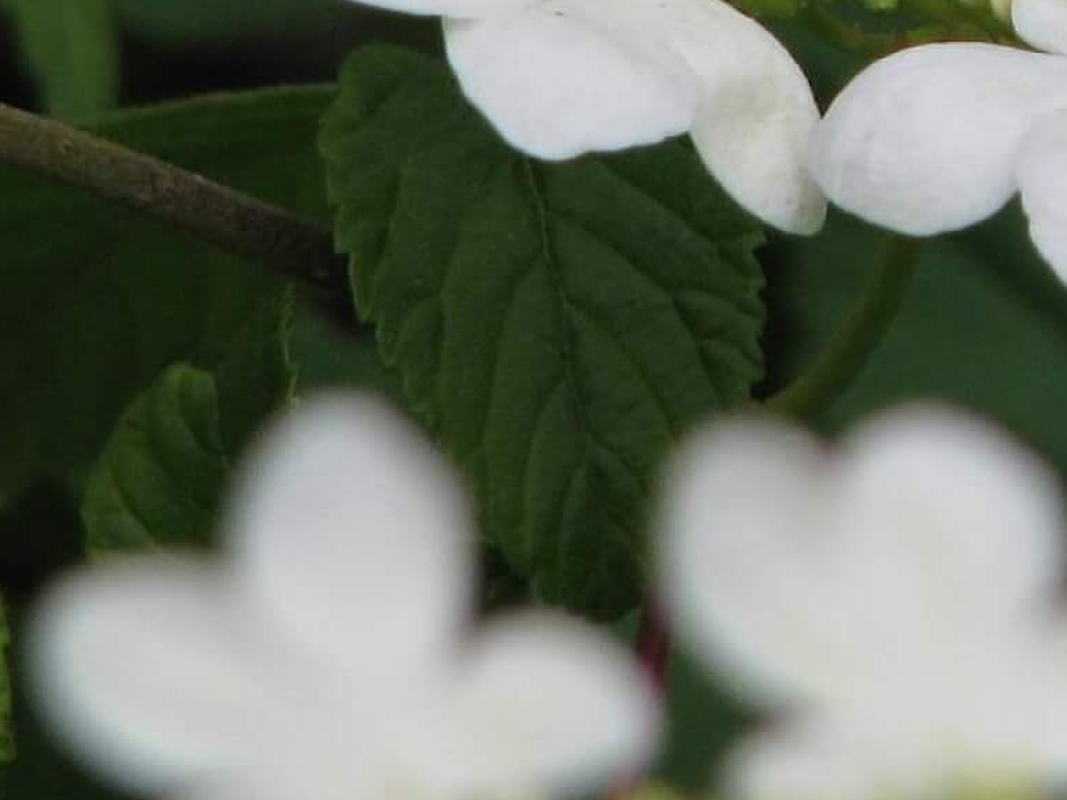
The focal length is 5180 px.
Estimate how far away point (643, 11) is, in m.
0.25
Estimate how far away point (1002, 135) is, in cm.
24.5
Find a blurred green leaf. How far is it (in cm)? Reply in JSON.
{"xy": [543, 313], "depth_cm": 27.0}
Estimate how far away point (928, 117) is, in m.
0.24
